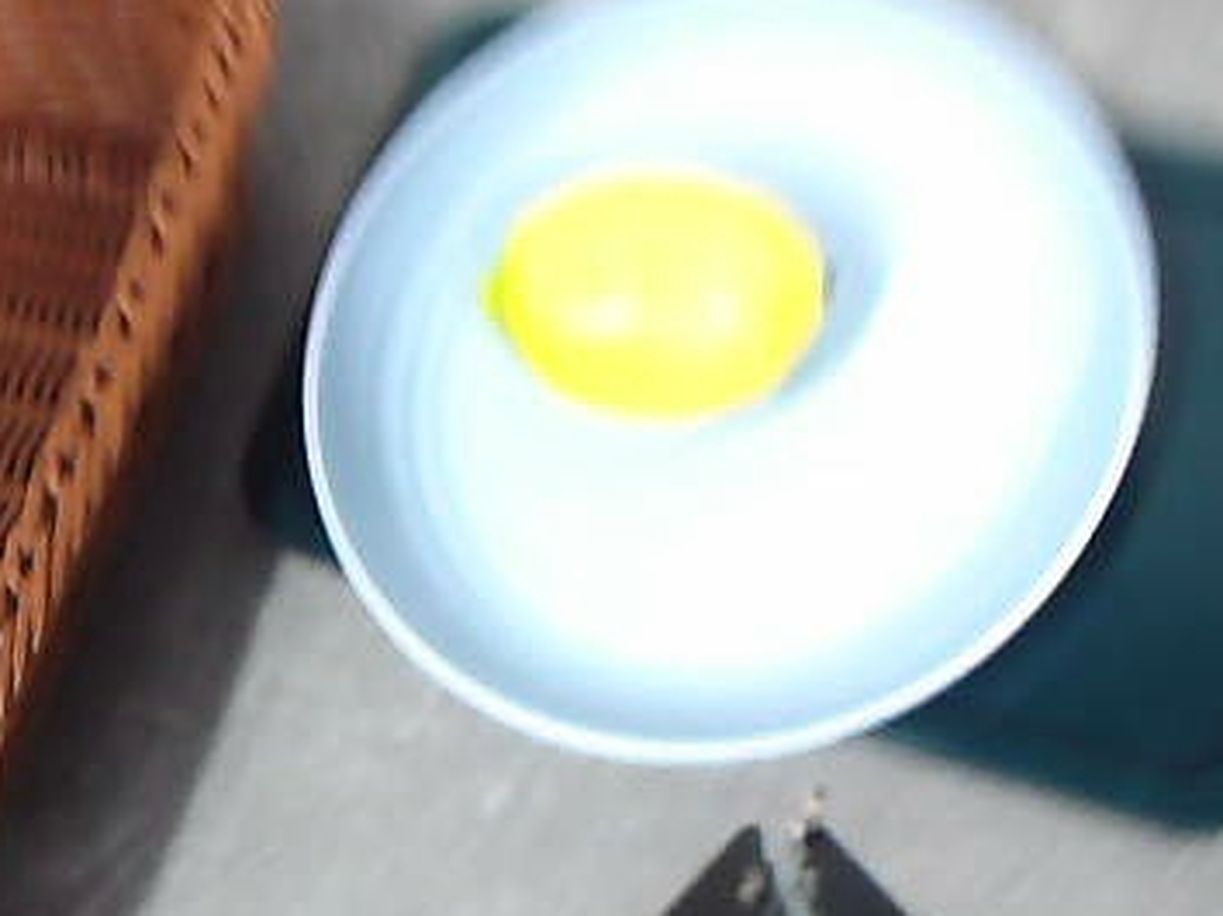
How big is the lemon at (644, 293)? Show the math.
Real size: about 7.4 cm
Edge pixels: (488, 293), (823, 293)
Apparent size = 823 - 488 = 335 px
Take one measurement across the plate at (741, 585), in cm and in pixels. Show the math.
Real size: about 19.5 cm
Edge pixels: (305, 356), (1152, 356)
Apparent size = 1152 - 305 = 847 px
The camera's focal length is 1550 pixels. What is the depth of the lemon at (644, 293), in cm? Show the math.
Distance = focal length * real size / apparent size = 1550 * 7.4 / 335 = 34.2 cm
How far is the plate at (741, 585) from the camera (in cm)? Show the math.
Distance = focal length * real size / apparent size = 1550 * 19.5 / 847 = 35.7 cm
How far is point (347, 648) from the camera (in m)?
0.384
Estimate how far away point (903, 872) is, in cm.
34.7
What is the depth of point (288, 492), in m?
0.393
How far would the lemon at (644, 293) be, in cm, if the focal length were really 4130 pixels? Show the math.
Distance = focal length * real size / apparent size = 4130 * 7.4 / 335 = 91.2 cm
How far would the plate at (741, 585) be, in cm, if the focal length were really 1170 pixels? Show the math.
Distance = focal length * real size / apparent size = 1170 * 19.5 / 847 = 26.9 cm
